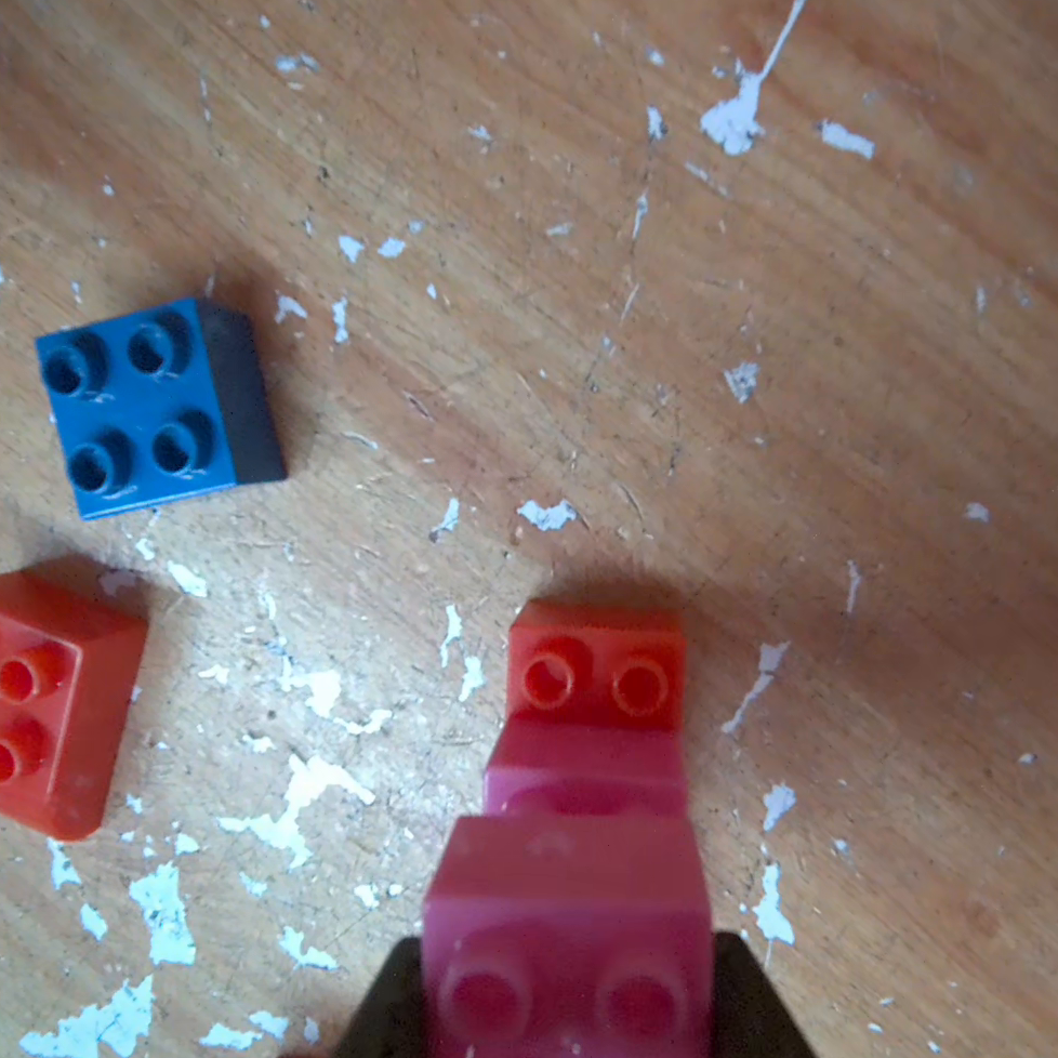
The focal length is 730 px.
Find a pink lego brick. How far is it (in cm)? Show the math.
Location: (566, 903)
Opposite edges: (427, 1003), (708, 1008)
Span in the image = √((708 - 427)² + (1008 - 1003)²) = 281 px
True span ≈ 2.7 cm
Depth = focal length · true span / span in the image = 730 · 2.7 / 281 = 7.0 cm
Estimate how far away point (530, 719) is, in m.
0.129
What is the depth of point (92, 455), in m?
0.133
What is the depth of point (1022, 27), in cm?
12.8
